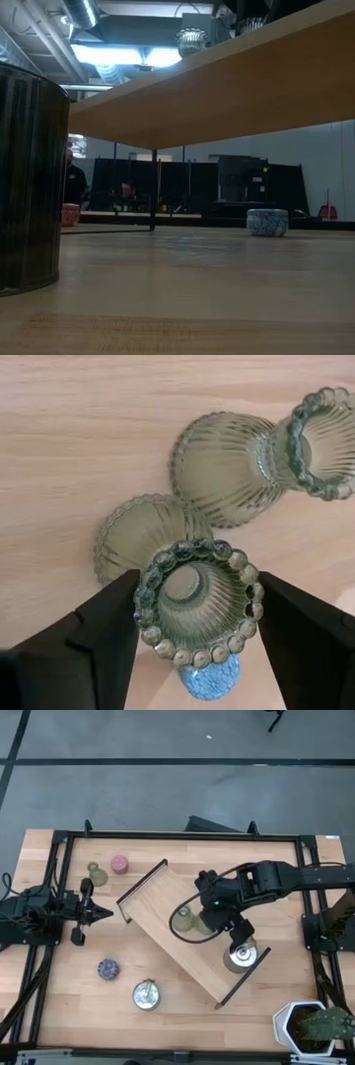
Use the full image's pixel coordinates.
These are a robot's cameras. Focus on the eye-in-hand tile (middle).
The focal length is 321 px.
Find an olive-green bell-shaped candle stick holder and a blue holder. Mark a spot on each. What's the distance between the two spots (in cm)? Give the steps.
Olive-green bell-shaped candle stick holder: pixel (196, 601), depth ~ 11.0 cm
Blue holder: pixel (209, 678), depth ~ 32.4 cm
Difference in the image plane ~ 12.8 cm
Depth difference = 32.4 - 11.0 = 21.4 cm
Total distance = sqrt(difference in the image plane**2 + depth difference**2) = sqrt(12.8**2 + 21.4**2) = 24.9 cm
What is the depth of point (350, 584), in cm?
23.1
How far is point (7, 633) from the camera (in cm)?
16.7
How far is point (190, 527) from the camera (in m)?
0.171
